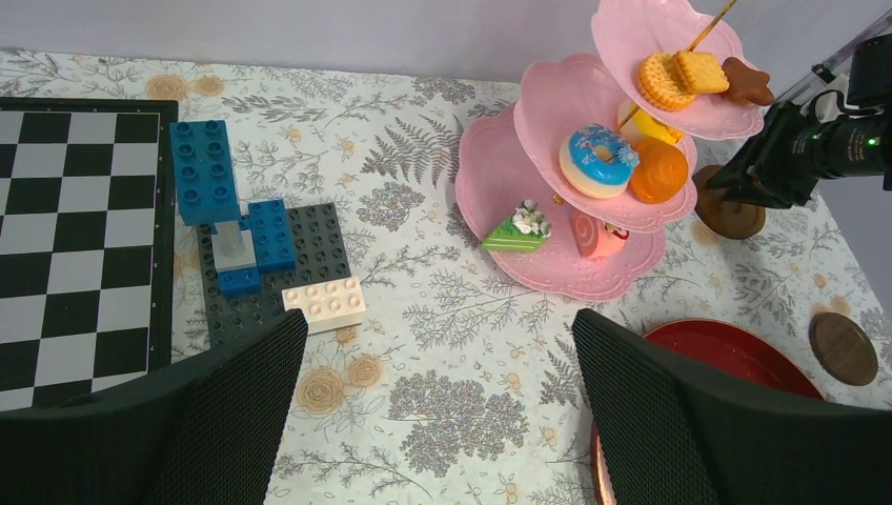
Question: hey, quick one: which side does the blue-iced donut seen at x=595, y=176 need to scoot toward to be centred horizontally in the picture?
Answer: left

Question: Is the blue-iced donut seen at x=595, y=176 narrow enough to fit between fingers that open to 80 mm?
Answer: yep

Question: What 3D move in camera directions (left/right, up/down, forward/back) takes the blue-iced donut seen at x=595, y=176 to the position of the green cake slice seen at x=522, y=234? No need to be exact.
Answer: 52 mm left, 46 mm down and 69 mm forward

